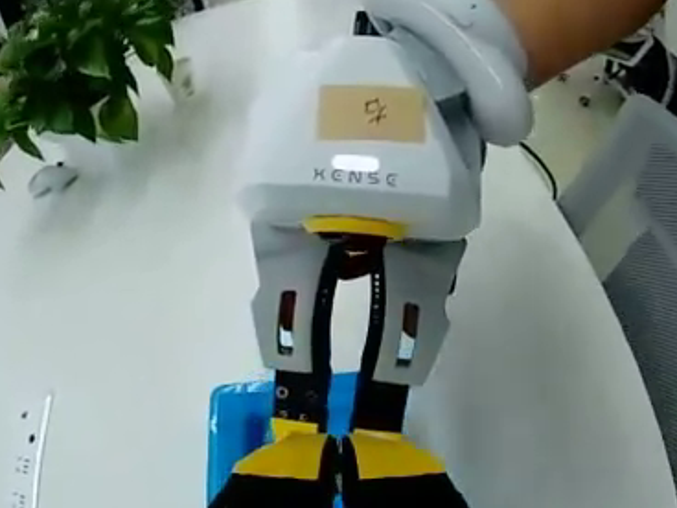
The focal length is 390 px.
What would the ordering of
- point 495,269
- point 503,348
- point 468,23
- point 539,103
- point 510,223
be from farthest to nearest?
point 539,103, point 510,223, point 495,269, point 503,348, point 468,23

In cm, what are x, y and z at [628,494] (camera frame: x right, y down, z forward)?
(22.5, 18.4, 19.4)

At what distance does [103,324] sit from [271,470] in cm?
37.1

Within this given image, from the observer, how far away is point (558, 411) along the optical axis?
0.831ft

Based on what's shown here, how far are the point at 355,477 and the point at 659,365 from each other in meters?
0.374

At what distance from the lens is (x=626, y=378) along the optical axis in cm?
25.5

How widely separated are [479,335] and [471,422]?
76mm

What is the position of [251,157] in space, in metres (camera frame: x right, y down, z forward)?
(-0.021, -0.023, 0.090)

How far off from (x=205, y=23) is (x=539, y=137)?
1591 mm

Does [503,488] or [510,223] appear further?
[510,223]

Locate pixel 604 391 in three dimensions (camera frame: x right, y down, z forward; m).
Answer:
(0.222, 0.113, 0.254)

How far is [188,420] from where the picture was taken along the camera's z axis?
0.290 metres

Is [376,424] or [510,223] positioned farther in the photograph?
[510,223]

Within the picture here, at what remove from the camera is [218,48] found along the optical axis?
902 millimetres

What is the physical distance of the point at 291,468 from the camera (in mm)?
84

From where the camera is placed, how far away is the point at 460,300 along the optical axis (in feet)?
1.092

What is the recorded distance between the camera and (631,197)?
1.036ft

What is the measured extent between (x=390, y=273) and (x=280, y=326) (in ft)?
0.164

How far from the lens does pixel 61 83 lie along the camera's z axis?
38.3cm

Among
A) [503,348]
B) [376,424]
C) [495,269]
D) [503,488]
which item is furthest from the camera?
[495,269]

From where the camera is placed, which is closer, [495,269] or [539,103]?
[495,269]

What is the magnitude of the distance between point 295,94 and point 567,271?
0.344m

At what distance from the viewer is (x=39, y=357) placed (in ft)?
1.124
